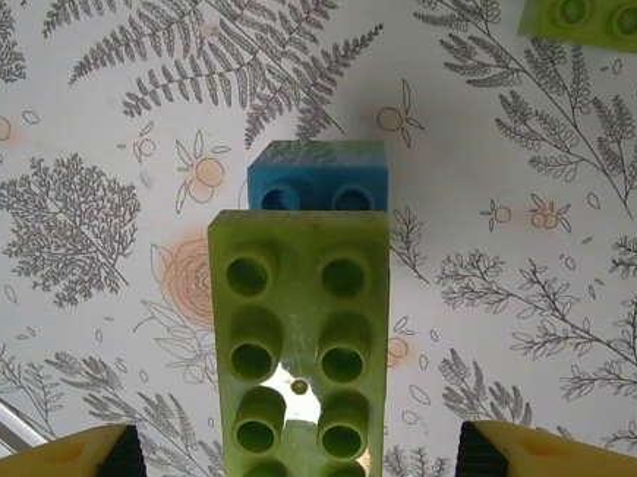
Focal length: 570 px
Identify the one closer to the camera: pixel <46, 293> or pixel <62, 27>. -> pixel <62, 27>
